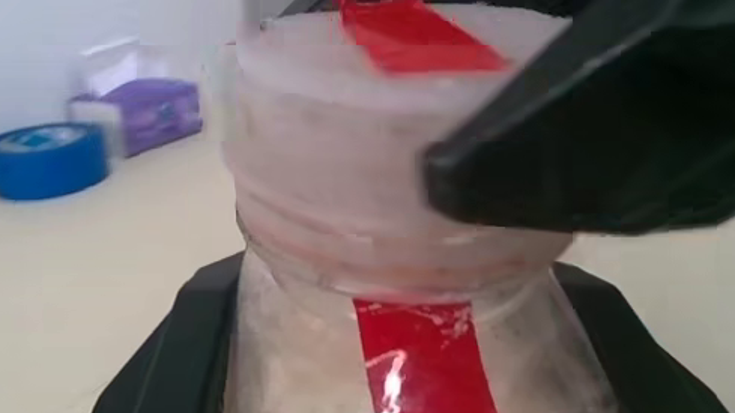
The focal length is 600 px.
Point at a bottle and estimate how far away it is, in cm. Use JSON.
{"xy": [420, 407], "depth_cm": 5.7}
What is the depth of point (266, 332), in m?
0.066
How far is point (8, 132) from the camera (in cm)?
60.3
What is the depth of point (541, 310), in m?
0.066
